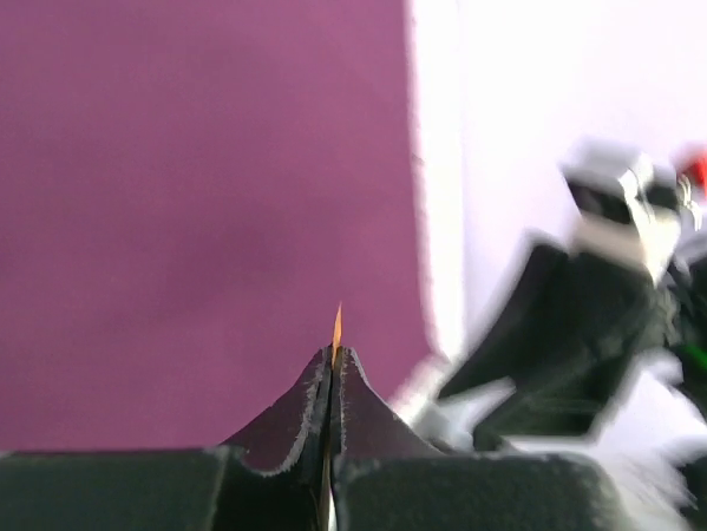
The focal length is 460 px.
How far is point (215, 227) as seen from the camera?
32.7 cm

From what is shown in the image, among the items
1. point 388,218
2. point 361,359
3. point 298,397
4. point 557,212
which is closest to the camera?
point 298,397

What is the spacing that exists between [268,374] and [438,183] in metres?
0.494

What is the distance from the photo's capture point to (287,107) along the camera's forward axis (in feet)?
1.302

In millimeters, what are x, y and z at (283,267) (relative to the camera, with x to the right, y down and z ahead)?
(-60, 2, 399)

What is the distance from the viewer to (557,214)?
80.3 centimetres

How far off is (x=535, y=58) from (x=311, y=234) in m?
0.579

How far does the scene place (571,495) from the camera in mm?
31

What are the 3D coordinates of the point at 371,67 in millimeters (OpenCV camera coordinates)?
(20, -227, 531)

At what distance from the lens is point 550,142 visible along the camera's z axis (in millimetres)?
784

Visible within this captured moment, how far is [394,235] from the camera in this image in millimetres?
605

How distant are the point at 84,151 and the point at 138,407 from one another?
0.149m

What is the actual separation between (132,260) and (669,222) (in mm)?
307

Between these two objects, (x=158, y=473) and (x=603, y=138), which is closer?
(x=158, y=473)

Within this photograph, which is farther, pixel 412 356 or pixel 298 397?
pixel 412 356

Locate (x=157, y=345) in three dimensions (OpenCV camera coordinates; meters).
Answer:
(-0.122, 0.050, 0.287)

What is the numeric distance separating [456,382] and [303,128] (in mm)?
265

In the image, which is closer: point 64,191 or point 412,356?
point 64,191

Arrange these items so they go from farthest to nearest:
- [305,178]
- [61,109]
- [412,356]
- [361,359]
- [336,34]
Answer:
[412,356] → [361,359] → [336,34] → [305,178] → [61,109]

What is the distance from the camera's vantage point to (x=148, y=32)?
0.276 m

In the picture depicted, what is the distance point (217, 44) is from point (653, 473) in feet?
2.065

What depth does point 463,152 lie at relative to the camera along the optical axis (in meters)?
0.852

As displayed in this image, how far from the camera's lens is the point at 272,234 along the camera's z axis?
38.3 cm
